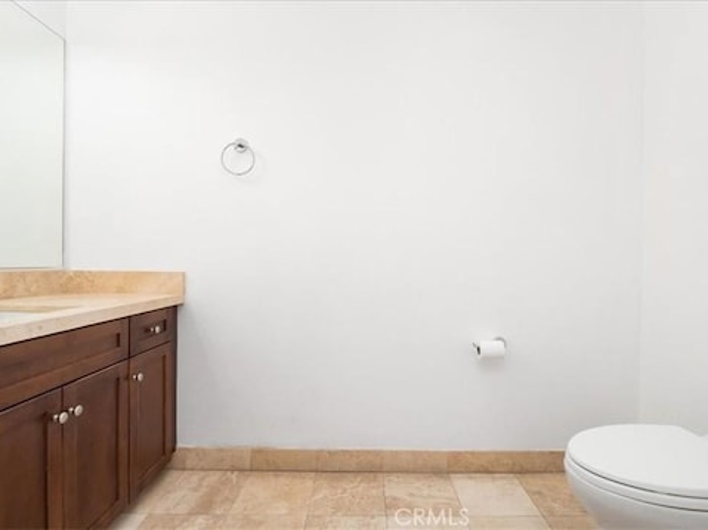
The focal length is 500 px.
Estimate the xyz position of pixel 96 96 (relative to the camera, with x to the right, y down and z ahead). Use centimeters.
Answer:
(-112, -73, 223)

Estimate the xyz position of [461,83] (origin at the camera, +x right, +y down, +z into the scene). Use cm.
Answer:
(47, -80, 217)

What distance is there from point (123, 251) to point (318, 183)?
35.6 inches

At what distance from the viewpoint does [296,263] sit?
2.20 m

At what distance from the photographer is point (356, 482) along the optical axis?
82.4 inches

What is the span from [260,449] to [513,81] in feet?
6.42

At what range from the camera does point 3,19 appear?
1.93 metres

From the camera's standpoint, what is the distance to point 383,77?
7.17 ft

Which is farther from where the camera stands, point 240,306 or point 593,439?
point 240,306

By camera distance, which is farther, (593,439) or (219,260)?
(219,260)

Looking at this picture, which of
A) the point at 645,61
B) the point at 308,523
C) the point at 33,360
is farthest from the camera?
the point at 645,61

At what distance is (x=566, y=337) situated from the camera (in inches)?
85.5

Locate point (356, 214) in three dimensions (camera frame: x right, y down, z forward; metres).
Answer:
(0.01, -0.22, 2.19)

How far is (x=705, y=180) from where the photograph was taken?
1.81 m

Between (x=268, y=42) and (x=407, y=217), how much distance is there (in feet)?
3.22

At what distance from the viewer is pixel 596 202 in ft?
7.08

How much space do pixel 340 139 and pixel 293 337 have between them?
893 mm

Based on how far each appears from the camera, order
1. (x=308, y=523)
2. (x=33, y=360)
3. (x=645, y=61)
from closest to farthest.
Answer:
(x=33, y=360)
(x=308, y=523)
(x=645, y=61)

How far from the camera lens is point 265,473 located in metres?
2.19

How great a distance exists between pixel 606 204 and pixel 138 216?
6.75 feet

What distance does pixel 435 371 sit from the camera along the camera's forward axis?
7.17 feet

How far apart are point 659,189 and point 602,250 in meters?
0.34

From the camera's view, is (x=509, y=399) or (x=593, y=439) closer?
(x=593, y=439)
